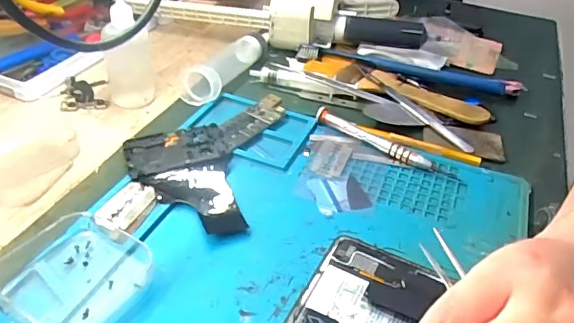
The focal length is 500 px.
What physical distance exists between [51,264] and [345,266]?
0.156 m

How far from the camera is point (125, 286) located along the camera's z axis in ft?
0.837

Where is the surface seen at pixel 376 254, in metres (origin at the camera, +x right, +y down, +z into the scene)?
(0.050, 0.052, 0.281)

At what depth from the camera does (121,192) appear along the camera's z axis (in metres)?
0.315

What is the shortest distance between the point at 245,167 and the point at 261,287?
0.100 metres

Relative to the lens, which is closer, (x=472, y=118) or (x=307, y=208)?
(x=307, y=208)

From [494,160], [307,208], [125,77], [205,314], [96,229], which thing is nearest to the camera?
[205,314]

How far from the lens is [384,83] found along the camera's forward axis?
439 millimetres

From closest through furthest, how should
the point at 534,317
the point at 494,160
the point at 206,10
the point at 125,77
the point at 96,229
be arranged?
the point at 534,317 → the point at 96,229 → the point at 494,160 → the point at 125,77 → the point at 206,10

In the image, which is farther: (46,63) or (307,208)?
(46,63)

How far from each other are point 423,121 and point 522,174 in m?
0.083

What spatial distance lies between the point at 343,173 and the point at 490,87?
17.3 cm

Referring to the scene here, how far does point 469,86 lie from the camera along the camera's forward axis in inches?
16.97

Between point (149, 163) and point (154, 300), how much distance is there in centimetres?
10.8

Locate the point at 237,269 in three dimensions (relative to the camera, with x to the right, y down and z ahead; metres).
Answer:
(-0.027, 0.059, 0.277)

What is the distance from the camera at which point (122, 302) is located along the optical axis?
249 millimetres

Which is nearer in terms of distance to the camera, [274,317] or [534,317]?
[534,317]

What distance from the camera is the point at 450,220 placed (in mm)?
320

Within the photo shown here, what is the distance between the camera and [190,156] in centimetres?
34.0

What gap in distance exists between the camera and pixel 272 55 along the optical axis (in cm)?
48.7

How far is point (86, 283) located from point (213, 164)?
112 mm

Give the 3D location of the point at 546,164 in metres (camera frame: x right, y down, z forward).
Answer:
(0.192, 0.002, 0.372)

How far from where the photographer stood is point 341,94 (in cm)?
42.5
